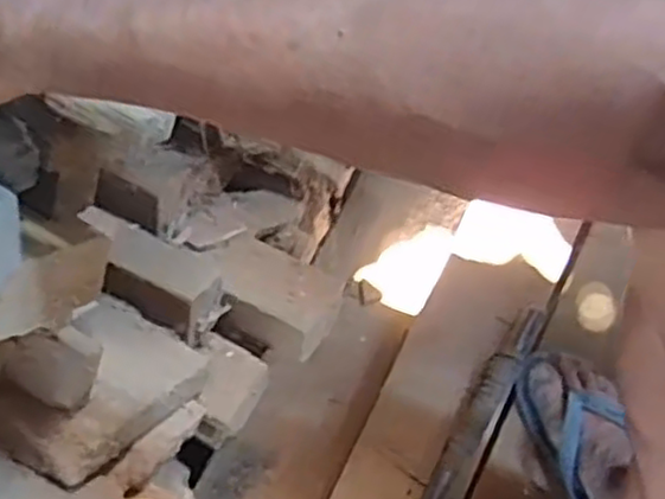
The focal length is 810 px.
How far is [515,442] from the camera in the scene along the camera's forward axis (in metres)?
0.840

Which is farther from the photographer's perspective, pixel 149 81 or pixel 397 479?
pixel 397 479

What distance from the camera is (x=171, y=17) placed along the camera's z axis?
0.326m

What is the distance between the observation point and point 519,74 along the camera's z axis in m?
0.302

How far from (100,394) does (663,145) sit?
429 mm

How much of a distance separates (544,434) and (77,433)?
0.489 m

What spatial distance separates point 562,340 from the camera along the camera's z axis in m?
0.926

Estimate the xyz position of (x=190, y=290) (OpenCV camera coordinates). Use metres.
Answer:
(-0.120, 0.035, 0.678)

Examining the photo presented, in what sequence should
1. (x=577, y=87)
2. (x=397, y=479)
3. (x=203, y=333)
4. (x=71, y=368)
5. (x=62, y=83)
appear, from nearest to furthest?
(x=577, y=87) → (x=62, y=83) → (x=71, y=368) → (x=203, y=333) → (x=397, y=479)

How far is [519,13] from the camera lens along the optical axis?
30.5cm

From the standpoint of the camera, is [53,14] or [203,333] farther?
[203,333]

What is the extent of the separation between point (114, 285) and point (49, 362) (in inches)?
6.48

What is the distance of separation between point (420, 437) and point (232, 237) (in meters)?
0.285

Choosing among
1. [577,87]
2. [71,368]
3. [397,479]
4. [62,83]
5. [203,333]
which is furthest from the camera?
[397,479]

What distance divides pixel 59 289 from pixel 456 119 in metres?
0.249

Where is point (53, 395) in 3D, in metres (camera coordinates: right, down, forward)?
(-0.194, 0.101, 0.551)

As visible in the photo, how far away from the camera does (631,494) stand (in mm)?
720

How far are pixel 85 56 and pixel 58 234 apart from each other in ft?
0.487

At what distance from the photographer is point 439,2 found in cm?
31.3

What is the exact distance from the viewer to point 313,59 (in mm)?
318

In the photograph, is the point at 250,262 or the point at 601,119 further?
the point at 250,262

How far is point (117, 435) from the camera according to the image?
0.563 m

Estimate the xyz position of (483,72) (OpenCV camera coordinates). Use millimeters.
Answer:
(54, -63, 305)
